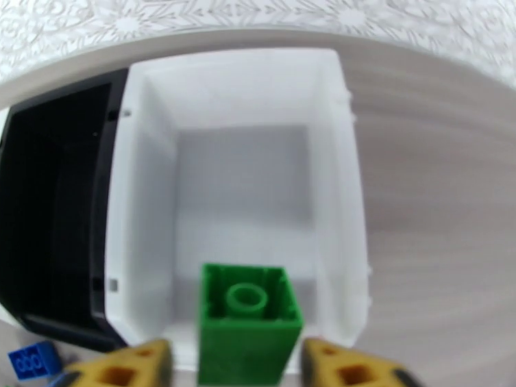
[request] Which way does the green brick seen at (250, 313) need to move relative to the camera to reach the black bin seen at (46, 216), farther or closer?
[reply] Farther.
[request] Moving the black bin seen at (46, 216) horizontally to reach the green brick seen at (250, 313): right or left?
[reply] Right.
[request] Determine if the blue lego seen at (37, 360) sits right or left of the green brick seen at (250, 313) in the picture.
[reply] Left.
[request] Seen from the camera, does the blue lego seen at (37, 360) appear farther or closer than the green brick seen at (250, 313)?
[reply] Farther.
